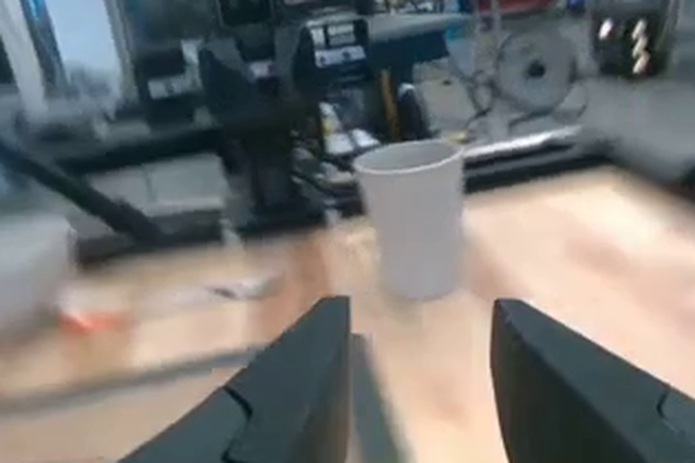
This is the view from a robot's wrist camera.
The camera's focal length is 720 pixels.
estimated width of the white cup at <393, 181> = 6.7 cm
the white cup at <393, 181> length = 12.2 cm
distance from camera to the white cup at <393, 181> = 51.7 cm
